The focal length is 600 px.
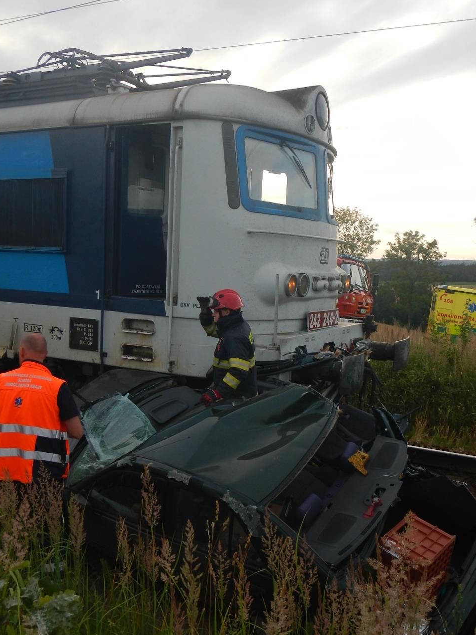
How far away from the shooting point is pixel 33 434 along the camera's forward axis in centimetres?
389

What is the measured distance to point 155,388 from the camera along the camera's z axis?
5.13m

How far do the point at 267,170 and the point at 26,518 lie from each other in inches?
162

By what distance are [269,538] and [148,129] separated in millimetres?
4278

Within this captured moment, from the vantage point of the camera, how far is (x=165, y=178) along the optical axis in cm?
610

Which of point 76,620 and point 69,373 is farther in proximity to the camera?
point 69,373

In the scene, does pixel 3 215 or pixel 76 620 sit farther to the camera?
pixel 3 215

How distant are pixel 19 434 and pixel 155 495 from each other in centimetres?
132

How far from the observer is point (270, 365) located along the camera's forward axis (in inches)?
229

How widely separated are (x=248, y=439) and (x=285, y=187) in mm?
3247

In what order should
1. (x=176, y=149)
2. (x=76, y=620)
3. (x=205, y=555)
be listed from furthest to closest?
(x=176, y=149)
(x=205, y=555)
(x=76, y=620)

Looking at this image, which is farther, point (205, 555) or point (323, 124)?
point (323, 124)

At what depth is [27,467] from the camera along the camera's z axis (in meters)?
3.91

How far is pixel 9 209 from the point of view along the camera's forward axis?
662 cm

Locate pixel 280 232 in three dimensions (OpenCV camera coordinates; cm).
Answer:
(42, -84, 594)

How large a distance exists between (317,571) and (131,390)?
2539 mm

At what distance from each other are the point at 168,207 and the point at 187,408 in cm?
203

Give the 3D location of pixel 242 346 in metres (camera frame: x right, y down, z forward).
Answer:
(0.04, 0.25, 5.14)

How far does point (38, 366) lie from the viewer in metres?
4.01

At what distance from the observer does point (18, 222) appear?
6554mm

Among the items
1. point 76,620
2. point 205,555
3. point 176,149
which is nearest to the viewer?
point 76,620

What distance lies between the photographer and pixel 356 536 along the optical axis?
3.45 meters

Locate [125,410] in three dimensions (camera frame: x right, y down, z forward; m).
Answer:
(-0.86, 0.71, 4.55)
